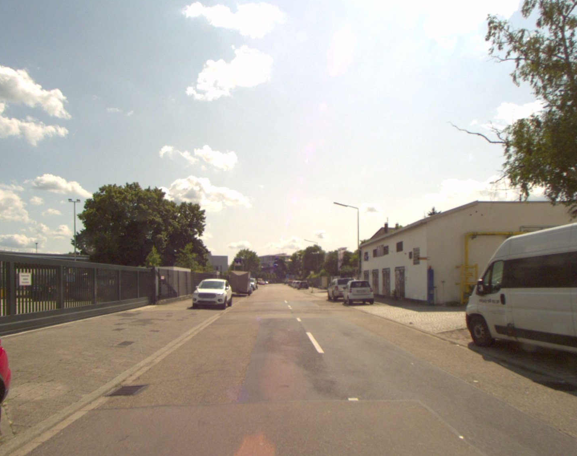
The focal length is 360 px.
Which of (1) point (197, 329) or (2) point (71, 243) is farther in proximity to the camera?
(2) point (71, 243)

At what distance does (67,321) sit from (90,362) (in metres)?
5.82

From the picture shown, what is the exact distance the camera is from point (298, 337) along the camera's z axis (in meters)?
10.5

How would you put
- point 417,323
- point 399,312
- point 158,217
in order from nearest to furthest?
point 417,323 → point 399,312 → point 158,217

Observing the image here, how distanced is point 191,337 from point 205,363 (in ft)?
12.0

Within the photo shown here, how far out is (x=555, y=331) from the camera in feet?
20.3

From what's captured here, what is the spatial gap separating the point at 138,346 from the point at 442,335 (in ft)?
28.5

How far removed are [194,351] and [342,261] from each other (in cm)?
3931

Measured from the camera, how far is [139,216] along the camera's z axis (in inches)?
1566

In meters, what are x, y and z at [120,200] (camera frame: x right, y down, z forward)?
(-18.47, -2.87, 39.57)

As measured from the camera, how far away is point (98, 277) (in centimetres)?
1412

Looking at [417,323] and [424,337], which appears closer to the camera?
[424,337]

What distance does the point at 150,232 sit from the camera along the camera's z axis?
139ft

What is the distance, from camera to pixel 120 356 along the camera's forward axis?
7.51 m

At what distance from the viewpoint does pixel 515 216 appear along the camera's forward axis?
21110 mm

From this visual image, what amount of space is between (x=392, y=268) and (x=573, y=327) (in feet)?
68.7

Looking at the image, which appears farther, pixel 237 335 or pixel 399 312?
pixel 399 312

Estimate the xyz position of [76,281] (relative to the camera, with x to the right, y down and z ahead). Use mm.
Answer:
(-7545, 1893, 12389)

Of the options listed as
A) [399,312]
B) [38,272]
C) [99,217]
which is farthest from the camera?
[99,217]

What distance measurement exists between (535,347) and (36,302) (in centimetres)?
1255

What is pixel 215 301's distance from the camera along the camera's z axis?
18937mm

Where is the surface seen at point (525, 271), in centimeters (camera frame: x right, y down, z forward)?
(437, 85, 698)

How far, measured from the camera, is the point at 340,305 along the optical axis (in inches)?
989
